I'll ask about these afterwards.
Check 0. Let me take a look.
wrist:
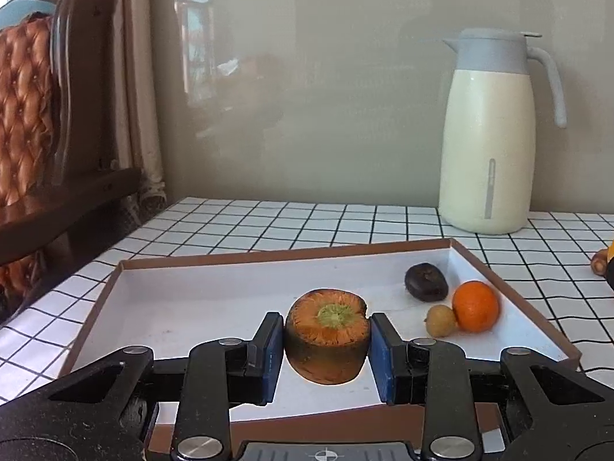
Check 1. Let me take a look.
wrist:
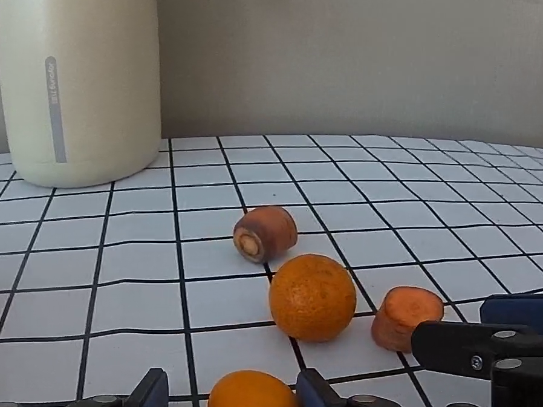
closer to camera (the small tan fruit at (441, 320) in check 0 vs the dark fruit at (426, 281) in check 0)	The small tan fruit
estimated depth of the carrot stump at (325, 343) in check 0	14 cm
